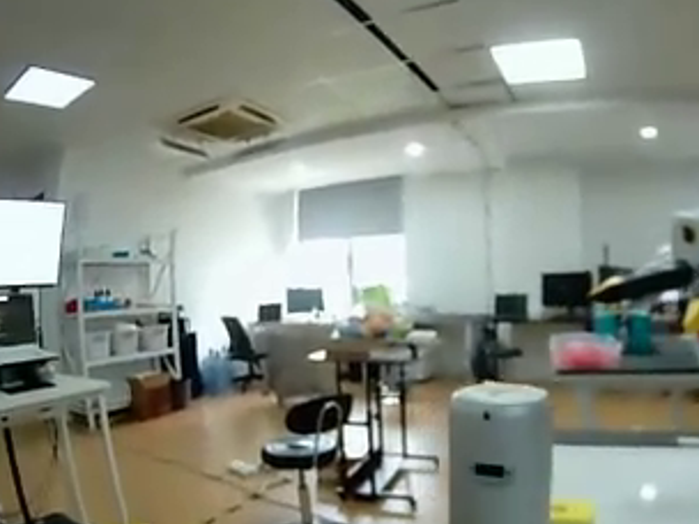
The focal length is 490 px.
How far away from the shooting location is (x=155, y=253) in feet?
16.152

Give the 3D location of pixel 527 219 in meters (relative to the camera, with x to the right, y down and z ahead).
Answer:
(1.788, -0.461, 4.715)

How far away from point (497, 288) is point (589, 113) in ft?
6.626

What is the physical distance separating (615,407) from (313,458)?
2.735 m

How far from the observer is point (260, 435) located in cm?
342.9

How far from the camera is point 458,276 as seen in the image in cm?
498.9

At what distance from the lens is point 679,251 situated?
0.480 meters

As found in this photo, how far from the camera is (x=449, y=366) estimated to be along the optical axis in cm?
512.1

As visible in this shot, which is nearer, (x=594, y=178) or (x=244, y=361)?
(x=594, y=178)

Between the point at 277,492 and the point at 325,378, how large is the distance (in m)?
2.113

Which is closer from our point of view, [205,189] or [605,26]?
[605,26]

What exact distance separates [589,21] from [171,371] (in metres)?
4.667

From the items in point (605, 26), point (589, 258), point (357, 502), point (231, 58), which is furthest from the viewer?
point (589, 258)

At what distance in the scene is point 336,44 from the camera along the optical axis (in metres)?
2.987

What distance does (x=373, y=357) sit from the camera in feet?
7.001

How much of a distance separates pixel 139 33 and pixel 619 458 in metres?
3.128

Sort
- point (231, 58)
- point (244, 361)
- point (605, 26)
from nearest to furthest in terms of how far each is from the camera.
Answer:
point (605, 26) → point (231, 58) → point (244, 361)

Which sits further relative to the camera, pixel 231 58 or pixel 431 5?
pixel 231 58

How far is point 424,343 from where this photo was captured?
8.151 ft

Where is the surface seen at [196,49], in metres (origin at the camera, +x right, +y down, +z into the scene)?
(-1.049, -1.396, 2.885)

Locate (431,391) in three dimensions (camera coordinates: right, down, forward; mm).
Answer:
(813, 1317, 4767)

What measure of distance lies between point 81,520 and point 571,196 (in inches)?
189.45

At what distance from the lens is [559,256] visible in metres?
4.535
